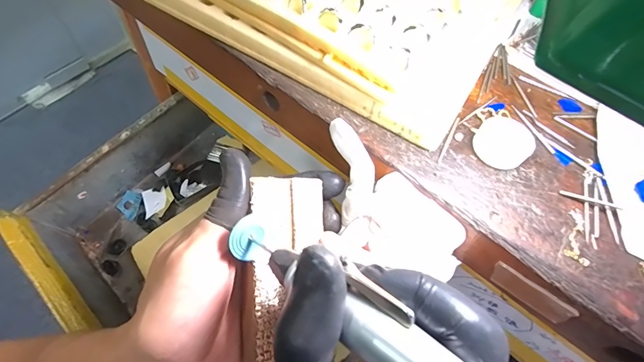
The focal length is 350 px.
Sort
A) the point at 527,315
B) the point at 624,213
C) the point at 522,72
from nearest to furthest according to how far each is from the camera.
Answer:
the point at 624,213, the point at 527,315, the point at 522,72

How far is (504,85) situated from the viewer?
255mm

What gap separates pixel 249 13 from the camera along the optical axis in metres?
0.236

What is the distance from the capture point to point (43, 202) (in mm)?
395

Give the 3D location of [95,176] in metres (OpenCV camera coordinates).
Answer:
(-0.277, -0.006, 0.424)

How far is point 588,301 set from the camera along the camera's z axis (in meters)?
0.178

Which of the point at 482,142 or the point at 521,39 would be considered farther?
the point at 521,39

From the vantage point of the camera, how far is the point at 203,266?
6.98 inches

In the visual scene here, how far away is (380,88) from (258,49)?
94 mm

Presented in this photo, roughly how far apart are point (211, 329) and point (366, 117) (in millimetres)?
155

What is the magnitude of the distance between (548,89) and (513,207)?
0.371 ft

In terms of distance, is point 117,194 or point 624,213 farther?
point 117,194

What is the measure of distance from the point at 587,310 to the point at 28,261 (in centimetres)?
46.7

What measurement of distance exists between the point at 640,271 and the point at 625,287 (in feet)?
0.051

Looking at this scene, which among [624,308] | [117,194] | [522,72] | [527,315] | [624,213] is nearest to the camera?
[624,308]

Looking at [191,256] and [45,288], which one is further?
[45,288]

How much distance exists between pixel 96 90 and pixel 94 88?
0.015 meters

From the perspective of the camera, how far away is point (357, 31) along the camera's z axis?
21.6 centimetres

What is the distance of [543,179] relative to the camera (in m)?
0.214

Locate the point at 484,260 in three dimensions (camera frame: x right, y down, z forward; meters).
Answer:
(0.098, 0.048, 0.209)

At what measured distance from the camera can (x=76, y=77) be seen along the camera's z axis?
1.365 meters

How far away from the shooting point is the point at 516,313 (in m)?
0.245

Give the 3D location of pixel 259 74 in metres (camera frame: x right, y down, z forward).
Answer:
(-0.045, -0.076, 0.247)
